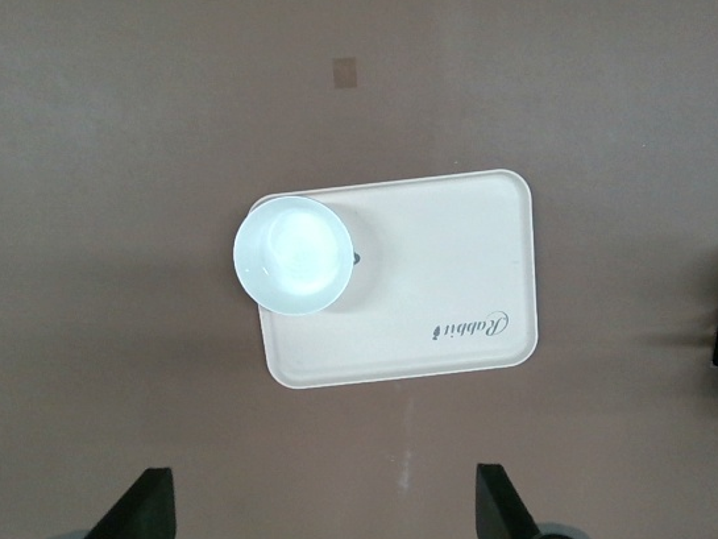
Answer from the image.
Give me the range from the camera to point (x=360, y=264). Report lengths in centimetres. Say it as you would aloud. fifty-six centimetres
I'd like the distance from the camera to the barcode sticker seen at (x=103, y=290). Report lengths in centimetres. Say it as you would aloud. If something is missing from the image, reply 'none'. none
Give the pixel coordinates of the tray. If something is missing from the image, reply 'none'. (x=449, y=290)
